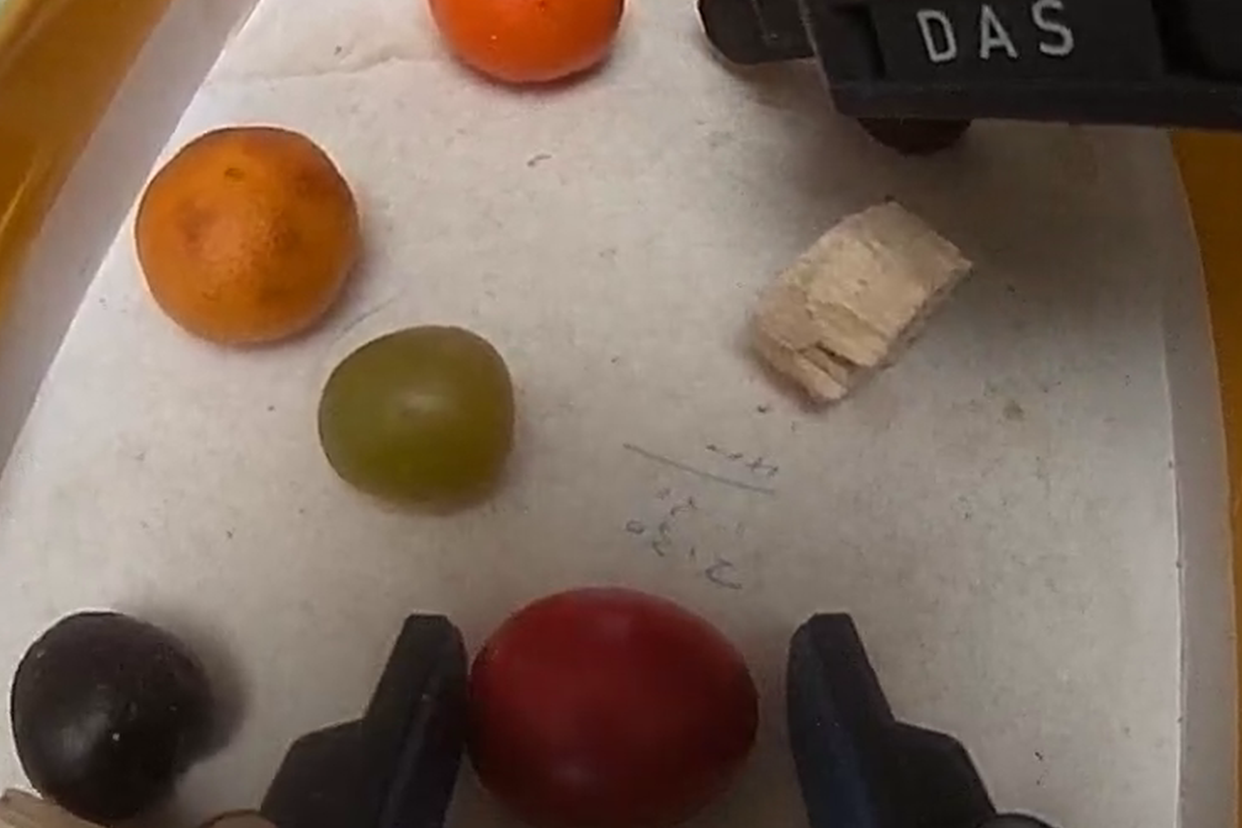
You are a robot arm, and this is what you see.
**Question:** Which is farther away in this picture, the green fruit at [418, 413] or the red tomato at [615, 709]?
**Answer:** green fruit

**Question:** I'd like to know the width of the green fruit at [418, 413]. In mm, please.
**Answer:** 25

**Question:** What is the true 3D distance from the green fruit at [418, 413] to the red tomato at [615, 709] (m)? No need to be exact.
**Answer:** 0.05

